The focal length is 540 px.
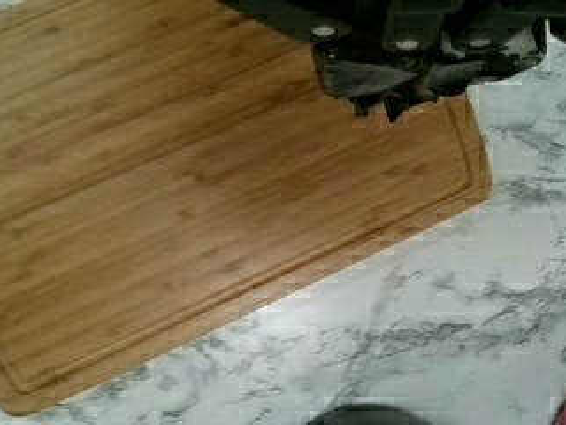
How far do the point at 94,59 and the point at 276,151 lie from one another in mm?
158

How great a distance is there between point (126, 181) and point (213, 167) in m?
0.07

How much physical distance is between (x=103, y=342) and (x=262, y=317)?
0.12 metres

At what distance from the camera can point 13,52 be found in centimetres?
42.1

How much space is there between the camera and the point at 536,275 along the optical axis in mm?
438

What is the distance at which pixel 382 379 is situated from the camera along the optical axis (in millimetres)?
427

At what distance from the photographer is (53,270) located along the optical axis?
0.40 m

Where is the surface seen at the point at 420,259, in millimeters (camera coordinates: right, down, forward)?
(108, 37, 432)

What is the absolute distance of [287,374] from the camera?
42.2 centimetres

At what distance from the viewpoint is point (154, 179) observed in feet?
1.35

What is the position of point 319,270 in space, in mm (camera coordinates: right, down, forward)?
(27, 43, 411)

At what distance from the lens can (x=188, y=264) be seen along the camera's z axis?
40.5 centimetres

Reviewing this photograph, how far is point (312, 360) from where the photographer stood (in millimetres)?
423

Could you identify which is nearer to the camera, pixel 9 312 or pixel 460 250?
pixel 9 312

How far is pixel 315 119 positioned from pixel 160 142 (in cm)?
12.1

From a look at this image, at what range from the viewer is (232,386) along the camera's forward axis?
0.42 meters

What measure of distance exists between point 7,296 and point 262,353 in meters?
0.19

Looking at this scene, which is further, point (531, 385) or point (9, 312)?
point (531, 385)

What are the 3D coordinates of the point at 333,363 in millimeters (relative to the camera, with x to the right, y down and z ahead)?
(39, 117, 424)

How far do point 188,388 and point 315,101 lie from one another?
9.46 inches

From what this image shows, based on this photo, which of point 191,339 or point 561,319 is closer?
point 191,339
